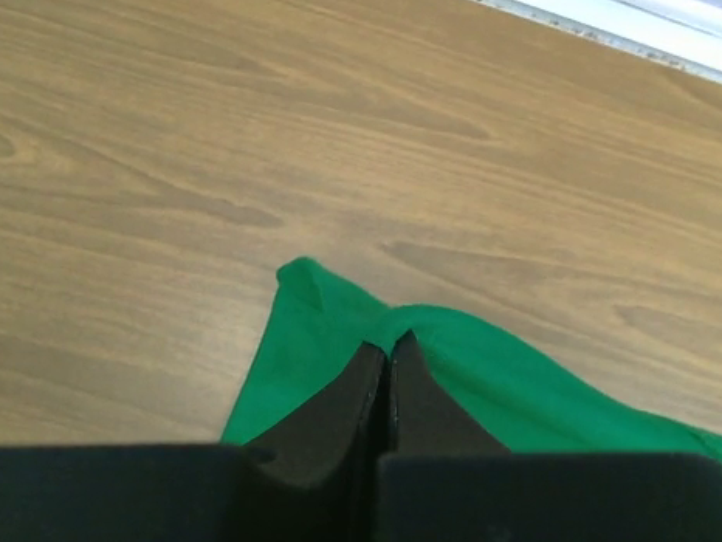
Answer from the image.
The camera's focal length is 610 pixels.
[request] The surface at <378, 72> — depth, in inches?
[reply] 12.5 inches
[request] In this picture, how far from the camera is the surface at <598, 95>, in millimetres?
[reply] 314 millimetres
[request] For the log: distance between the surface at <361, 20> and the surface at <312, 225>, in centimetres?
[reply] 11.4 centimetres
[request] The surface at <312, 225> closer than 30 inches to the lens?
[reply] Yep
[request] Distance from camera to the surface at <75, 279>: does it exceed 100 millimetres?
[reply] Yep
